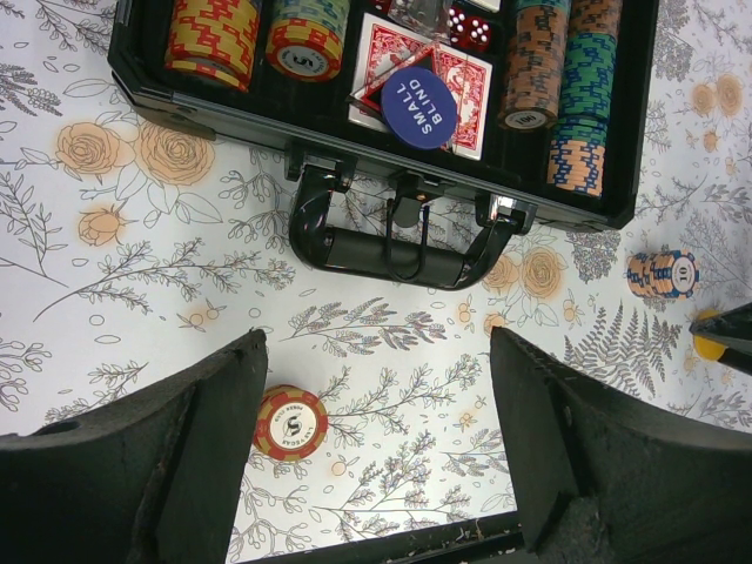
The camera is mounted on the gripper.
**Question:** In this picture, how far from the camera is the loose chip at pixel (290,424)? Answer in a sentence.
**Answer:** It's 25.5 cm away.

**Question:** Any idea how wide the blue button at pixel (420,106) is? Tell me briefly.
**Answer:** Roughly 4.8 cm.

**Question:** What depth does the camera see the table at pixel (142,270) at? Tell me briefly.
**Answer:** About 24.2 cm from the camera.

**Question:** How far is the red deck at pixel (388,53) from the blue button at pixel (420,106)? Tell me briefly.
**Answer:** Approximately 4.0 cm.

